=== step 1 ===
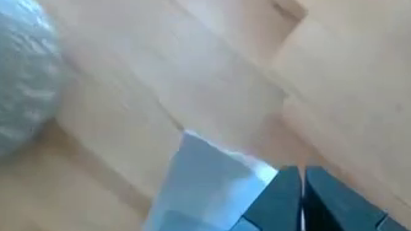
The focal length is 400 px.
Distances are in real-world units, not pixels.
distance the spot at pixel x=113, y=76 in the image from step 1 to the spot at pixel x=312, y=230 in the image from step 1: 15.8 centimetres.
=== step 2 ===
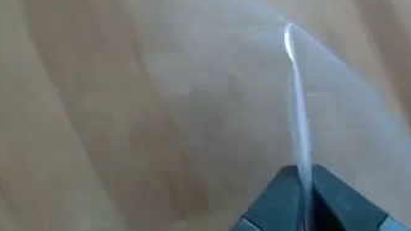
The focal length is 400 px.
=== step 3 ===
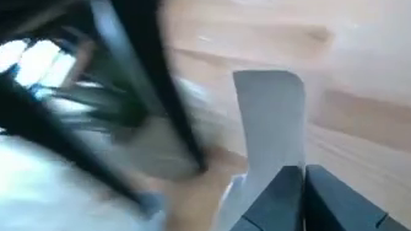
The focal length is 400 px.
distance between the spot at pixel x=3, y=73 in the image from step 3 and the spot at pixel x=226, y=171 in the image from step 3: 23.0 centimetres.
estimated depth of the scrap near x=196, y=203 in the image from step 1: 20.9 centimetres.
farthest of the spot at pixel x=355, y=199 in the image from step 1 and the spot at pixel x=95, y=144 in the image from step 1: The spot at pixel x=95, y=144 in the image from step 1.
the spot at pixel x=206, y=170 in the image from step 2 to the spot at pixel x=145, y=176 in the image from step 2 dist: 1.9 centimetres.
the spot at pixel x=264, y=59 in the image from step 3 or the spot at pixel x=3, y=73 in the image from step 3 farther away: The spot at pixel x=264, y=59 in the image from step 3.
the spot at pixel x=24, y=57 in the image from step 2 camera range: 12.8 centimetres.
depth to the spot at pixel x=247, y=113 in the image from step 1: 21.3 centimetres.
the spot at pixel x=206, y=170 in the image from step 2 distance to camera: 11.9 centimetres.
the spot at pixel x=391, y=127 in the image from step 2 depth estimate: 10.8 centimetres.
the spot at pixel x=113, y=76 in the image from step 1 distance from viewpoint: 22.0 centimetres.
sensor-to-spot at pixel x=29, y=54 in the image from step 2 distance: 12.8 centimetres.
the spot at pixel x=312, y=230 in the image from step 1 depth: 8.7 centimetres.
